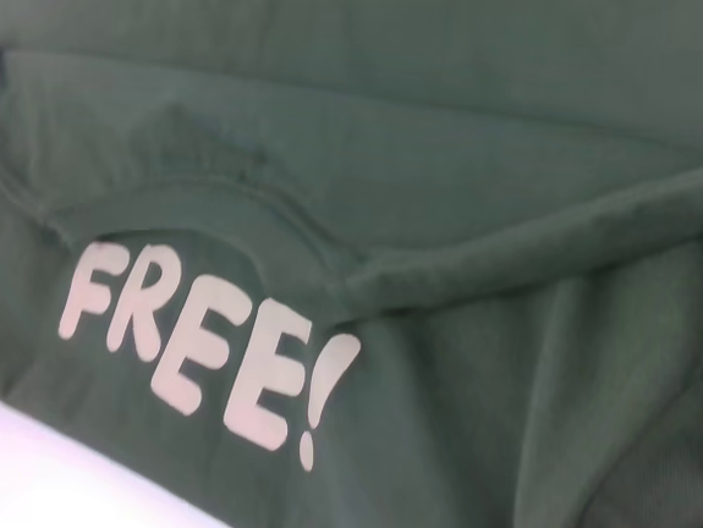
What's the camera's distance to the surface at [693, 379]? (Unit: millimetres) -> 205
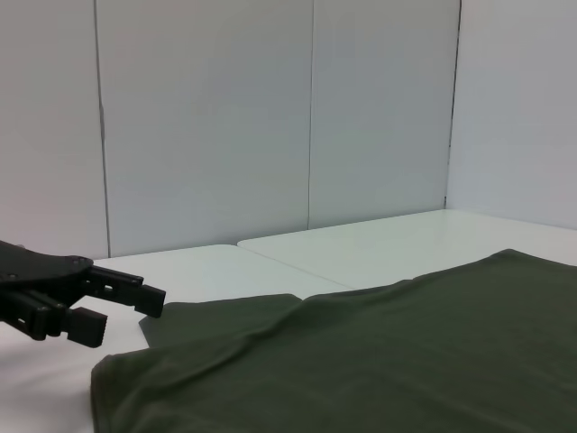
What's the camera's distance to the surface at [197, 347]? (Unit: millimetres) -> 506
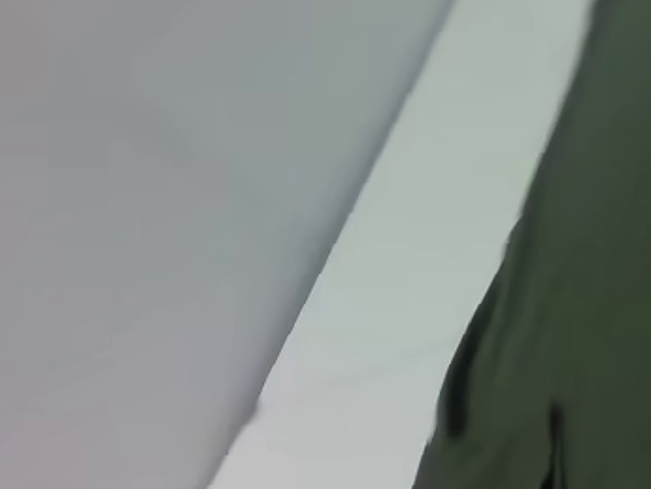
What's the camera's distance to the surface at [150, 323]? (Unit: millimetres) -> 993
